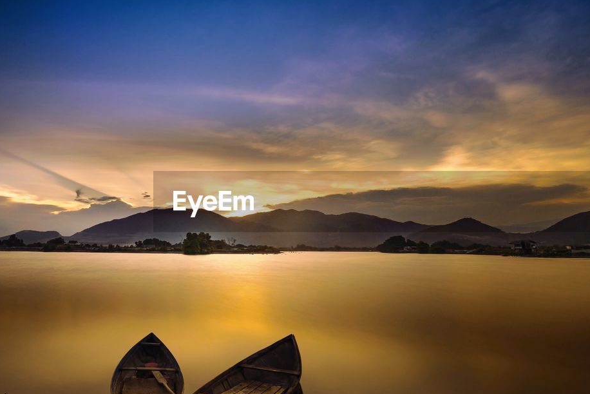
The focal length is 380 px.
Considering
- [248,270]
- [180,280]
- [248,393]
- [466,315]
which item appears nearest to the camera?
[248,393]

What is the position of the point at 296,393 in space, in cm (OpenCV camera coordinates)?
(2, 496, 955)

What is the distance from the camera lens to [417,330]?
1881 centimetres

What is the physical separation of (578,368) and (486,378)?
3.80 meters

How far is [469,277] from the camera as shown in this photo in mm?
47172

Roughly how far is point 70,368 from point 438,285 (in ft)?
115

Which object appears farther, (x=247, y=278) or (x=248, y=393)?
(x=247, y=278)

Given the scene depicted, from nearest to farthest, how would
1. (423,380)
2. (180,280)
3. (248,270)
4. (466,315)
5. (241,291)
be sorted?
(423,380) → (466,315) → (241,291) → (180,280) → (248,270)

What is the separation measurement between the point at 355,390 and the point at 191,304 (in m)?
17.1

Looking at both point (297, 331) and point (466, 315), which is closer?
point (297, 331)

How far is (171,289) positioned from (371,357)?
23997 millimetres

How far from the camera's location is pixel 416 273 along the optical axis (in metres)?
54.7

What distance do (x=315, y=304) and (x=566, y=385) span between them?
16583 millimetres

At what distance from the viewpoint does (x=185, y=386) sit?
10.1m

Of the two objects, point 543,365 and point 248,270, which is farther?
point 248,270

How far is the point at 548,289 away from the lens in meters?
35.5

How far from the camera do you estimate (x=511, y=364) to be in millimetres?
13460

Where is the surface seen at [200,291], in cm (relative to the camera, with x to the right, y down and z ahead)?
(-819, 824, 3242)

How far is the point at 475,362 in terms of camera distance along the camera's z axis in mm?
13456

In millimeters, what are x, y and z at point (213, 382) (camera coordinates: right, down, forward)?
(-1771, 4028, 8088)

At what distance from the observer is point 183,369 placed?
11605mm

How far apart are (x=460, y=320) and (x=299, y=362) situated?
1476cm

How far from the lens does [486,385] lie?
11076 mm
